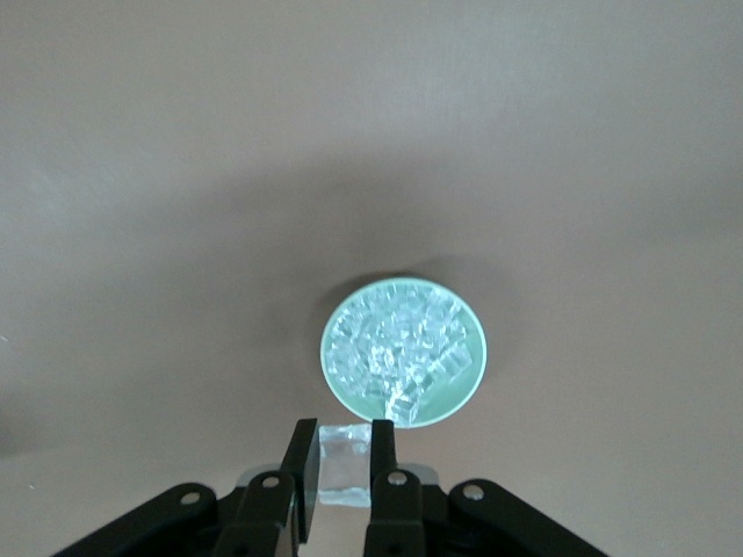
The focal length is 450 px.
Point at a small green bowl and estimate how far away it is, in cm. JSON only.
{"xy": [447, 397], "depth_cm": 38.0}
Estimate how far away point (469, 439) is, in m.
0.446
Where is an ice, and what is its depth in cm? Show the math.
Location: (344, 443)
Endpoints: (344, 505), (345, 425)
Apparent span = sqrt((345 - 344)^2 + (505 - 425)^2) = 80 px
Actual span ≈ 2.9 cm
Depth = focal length * actual span / apparent span = 450 * 2.9 / 80 = 16.3 cm
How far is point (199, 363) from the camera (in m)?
0.431
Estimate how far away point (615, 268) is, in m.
0.385
